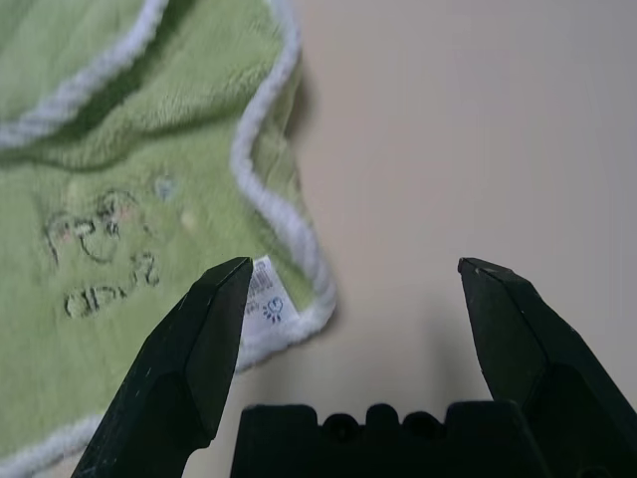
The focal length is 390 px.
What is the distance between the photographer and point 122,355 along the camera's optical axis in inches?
6.33

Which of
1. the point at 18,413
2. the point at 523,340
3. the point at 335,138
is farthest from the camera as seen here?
the point at 335,138

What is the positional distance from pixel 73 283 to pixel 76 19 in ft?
0.473

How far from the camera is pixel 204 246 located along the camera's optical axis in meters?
0.182

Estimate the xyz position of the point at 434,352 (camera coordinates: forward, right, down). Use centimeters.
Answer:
(19.0, 5.8, 5.4)

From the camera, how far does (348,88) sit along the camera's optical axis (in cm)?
22.8

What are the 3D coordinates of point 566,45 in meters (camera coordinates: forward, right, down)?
(0.286, 0.185, -0.143)

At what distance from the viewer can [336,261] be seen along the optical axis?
193mm

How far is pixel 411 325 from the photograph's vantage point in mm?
192

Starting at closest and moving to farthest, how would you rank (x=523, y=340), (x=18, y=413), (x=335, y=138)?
(x=523, y=340) < (x=18, y=413) < (x=335, y=138)

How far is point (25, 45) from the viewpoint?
7.69 inches

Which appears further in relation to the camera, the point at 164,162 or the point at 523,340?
the point at 164,162

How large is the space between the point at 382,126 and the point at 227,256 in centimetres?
11.5

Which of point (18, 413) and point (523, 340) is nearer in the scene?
point (523, 340)

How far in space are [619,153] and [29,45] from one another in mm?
357

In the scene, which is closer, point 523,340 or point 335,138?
point 523,340

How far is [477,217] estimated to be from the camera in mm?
220

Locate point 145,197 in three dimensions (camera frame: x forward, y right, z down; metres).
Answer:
(0.184, -0.080, -0.020)

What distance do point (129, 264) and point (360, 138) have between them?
0.135 metres

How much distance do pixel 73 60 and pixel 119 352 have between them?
15.0 cm

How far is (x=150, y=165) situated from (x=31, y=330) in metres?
0.087

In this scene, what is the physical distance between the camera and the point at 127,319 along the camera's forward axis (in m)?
0.165

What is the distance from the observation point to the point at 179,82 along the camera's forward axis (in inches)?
7.65
